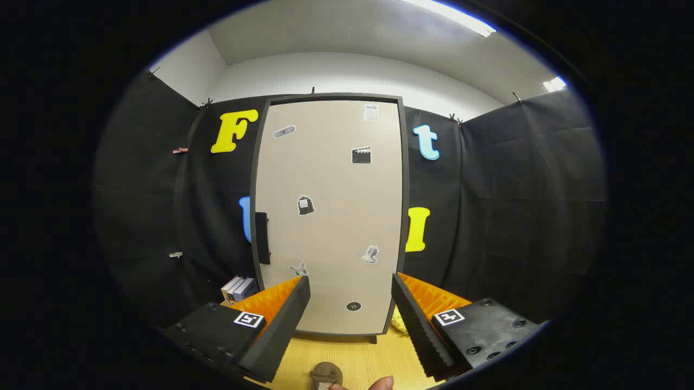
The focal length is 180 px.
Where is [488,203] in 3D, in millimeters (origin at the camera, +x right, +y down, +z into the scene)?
(752, 8, 770)

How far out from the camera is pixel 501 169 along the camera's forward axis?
0.680m

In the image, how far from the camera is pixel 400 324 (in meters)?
0.503

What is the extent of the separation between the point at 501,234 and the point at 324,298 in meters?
0.886

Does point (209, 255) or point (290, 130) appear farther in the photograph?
point (209, 255)

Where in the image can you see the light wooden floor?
(358, 355)

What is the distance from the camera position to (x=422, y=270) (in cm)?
95.9

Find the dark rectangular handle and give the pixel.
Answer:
(262, 237)

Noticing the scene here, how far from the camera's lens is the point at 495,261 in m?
0.652

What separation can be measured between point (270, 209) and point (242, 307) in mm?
346

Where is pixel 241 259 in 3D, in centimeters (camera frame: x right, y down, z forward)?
(-60.4, 36.0, 79.5)

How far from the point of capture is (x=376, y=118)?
0.389m

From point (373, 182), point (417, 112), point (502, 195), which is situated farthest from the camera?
point (417, 112)

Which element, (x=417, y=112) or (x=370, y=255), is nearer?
(x=370, y=255)

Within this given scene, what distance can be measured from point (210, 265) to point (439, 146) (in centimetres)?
160.7

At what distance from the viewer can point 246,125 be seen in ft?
2.693

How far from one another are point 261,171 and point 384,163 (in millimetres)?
299

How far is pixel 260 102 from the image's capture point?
0.828 metres

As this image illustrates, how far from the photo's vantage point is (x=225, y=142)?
80.0cm
